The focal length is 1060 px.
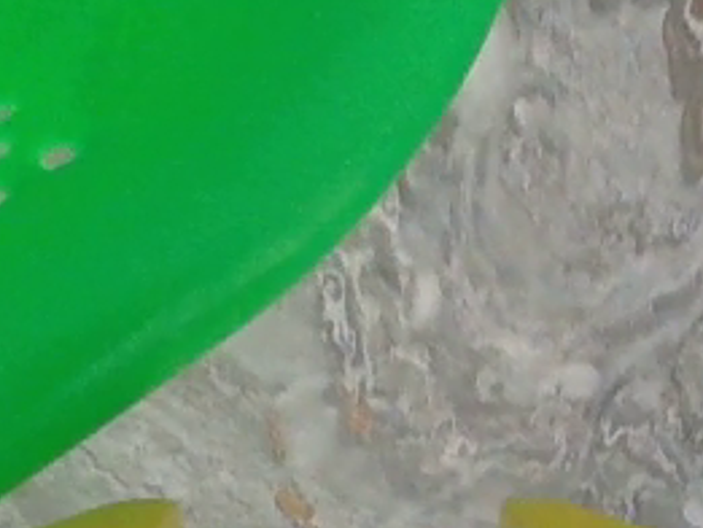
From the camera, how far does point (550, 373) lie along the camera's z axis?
21.8 cm

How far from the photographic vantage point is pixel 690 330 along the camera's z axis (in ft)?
0.760

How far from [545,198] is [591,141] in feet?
0.051

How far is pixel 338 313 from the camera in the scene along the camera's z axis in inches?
7.77

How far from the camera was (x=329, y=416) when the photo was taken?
0.199 metres

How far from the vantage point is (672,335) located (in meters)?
0.230

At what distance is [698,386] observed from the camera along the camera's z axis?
0.234m

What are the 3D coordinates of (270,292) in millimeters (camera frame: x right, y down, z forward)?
(-7, 2, 86)

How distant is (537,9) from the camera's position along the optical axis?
20.6 centimetres

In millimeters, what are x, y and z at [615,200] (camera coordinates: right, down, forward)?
(54, -13, 219)

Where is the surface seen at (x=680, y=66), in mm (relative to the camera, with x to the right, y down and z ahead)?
(70, -42, 222)

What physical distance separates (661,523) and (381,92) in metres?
0.174

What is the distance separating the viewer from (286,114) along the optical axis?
0.296ft

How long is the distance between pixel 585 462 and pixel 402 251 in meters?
0.062

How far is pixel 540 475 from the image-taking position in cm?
22.0

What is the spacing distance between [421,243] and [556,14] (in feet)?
0.176

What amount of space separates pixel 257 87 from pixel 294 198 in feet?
0.047

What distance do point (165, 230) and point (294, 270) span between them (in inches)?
0.45
